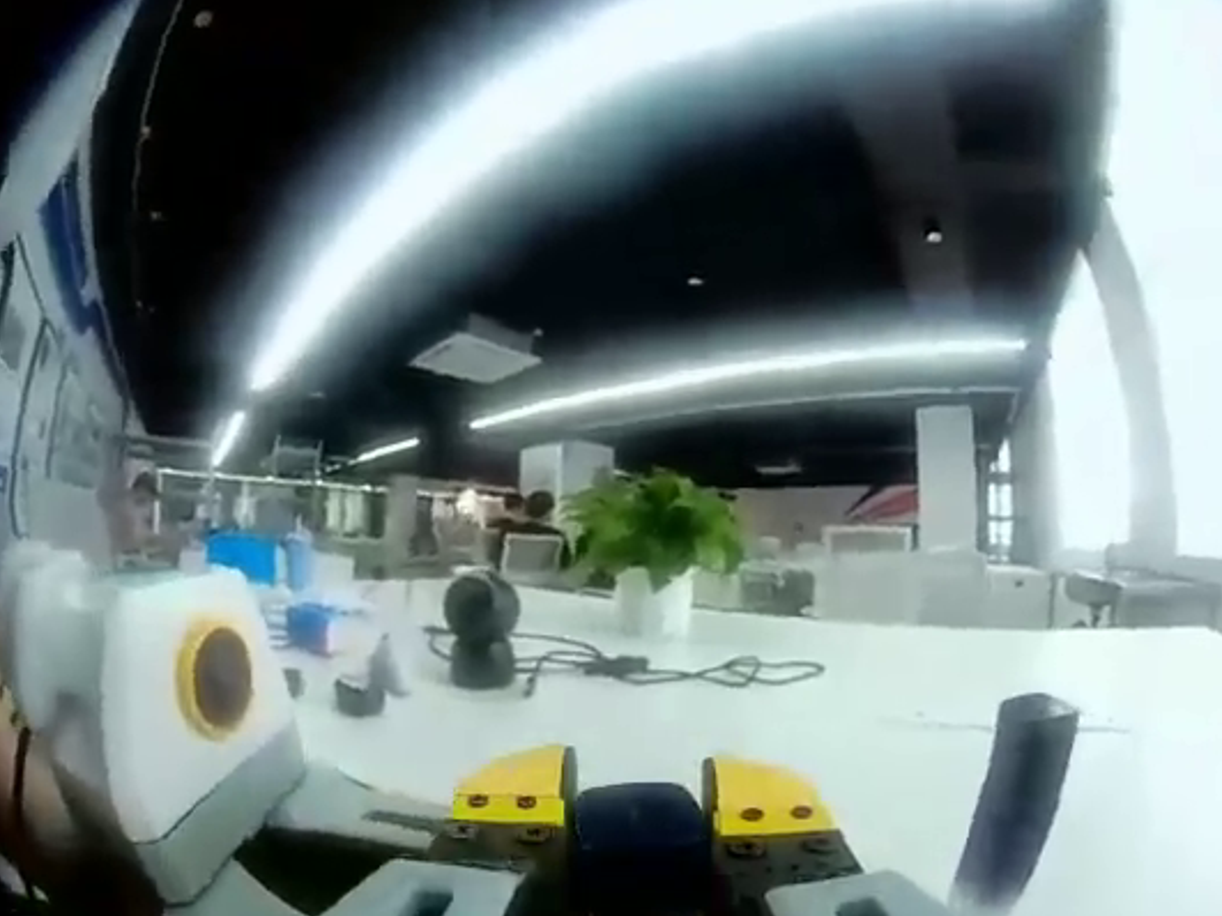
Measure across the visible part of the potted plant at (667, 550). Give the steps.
Physical size ≈ 28.8 cm
Opposite edges: (587, 570), (739, 534)
Size in the image = √((739 − 587)² + (570 − 534)²) = 156 px
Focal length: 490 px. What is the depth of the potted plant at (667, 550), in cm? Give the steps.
Distance = focal length × physical size / size in the image = 490 × 28.8 / 156 = 90.5 cm
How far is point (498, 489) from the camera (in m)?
5.16
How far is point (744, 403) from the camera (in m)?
4.54
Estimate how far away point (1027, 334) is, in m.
2.79
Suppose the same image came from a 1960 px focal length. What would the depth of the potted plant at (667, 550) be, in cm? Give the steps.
Distance = focal length × physical size / size in the image = 1960 × 28.8 / 156 = 361.8 cm
